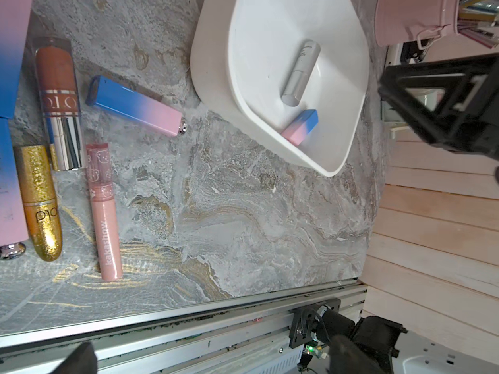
<question>If the gripper slid straight sideways into the pale pink tube near column 99, row 165, which side of the pale pink tube near column 99, row 165, as the camera sees it, would take the hit, left or right?
[a] left
[b] right</question>
<answer>b</answer>
<question>Which border of the frame, left or right, lies furthest from the pale pink tube near column 99, row 165?
[a] left
[b] right</question>
<answer>b</answer>
<question>If the gripper moves left in the camera's view, relative to the gold tube near column 33, row 168 is it heading away from it or toward it?
[a] away from it
[b] toward it</question>
<answer>b</answer>
